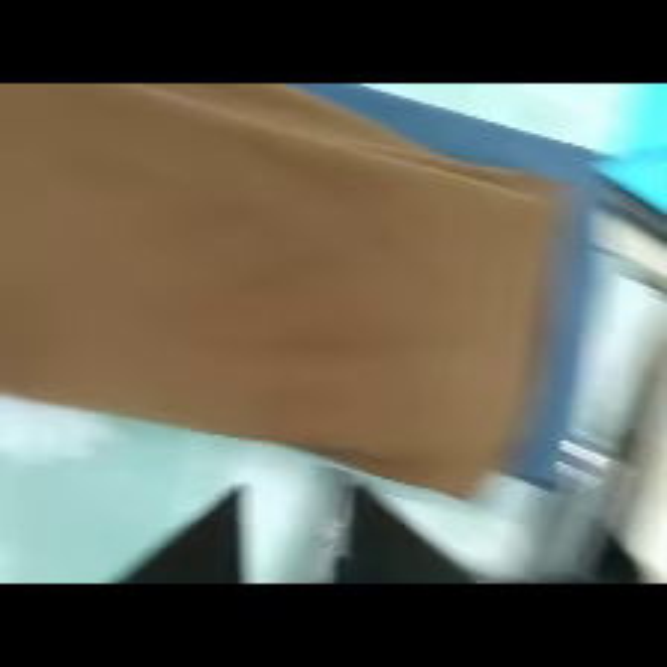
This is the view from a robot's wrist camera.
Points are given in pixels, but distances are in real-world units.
Input: Give me the direct distance from pixel column 290, row 224 to pixel column 448, row 242. Answer in a sentence.
Output: distance from pixel column 290, row 224 to pixel column 448, row 242 is roughly 0.088 m
Input: Let me check the distance from pixel column 507, row 287 to pixel column 215, row 522. Answer in a sentence.
Output: Pixel column 507, row 287 and pixel column 215, row 522 are 0.277 m apart.
Input: How far is pixel column 129, row 346 from pixel column 28, row 120? Answer in a sentence.
Output: In the real scene, pixel column 129, row 346 and pixel column 28, row 120 are separated by 0.127 m, point to point.
Input: Is pixel column 507, row 287 nearer the camera than pixel column 215, row 522, or is it the reverse? Answer in a sentence.
Output: Comparing how far pixel column 507, row 287 and pixel column 215, row 522 are from the camera, the nearer is pixel column 215, row 522.
Input: Give the depth of pixel column 448, row 242 relative to the camera. Answer in a sentence.
Output: The picture puts pixel column 448, row 242 at a depth of 0.378 m.
Input: Is pixel column 129, row 346 less than 0.18 m out from the lens? True or false?
Output: False
Input: So is pixel column 329, row 236 further from the camera than 0.5 m, would you say? True or false?
Output: False
